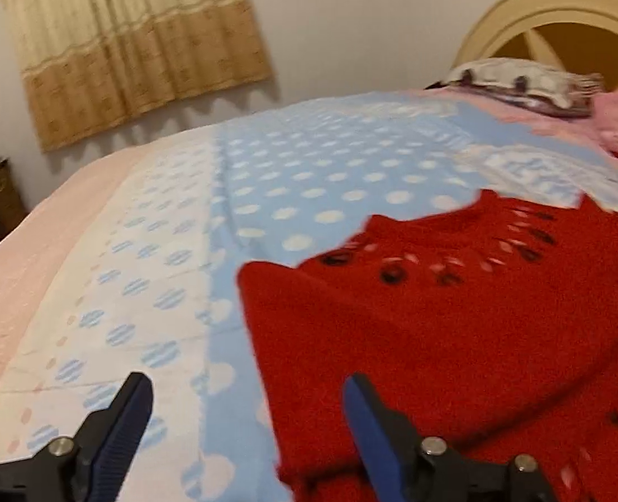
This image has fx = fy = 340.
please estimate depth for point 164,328 261 millimeters
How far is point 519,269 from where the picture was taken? 256 millimeters
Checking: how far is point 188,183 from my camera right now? 559 millimeters
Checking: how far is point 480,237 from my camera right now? 302 millimeters
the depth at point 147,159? 820 millimeters
